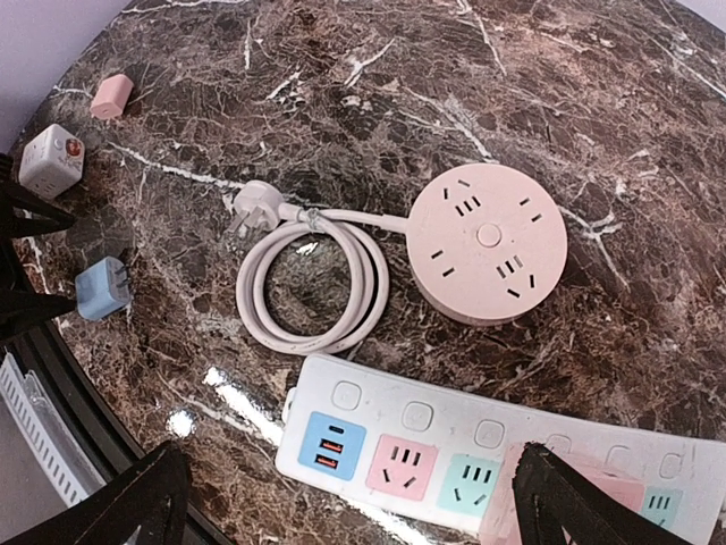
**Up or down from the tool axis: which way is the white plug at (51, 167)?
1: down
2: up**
2

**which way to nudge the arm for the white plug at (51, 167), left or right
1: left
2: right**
1

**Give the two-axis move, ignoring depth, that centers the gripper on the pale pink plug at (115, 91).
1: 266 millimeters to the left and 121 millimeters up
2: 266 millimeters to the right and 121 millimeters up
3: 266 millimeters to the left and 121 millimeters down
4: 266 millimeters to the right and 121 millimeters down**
1

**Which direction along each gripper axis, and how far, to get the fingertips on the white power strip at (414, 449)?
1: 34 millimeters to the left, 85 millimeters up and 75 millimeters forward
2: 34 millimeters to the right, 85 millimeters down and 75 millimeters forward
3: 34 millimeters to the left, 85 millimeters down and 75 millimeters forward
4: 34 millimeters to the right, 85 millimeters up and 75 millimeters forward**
2

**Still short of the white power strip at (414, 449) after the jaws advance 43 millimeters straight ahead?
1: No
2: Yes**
2

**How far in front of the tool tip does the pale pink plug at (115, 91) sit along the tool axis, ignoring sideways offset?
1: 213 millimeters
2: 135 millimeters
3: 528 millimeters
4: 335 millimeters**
4

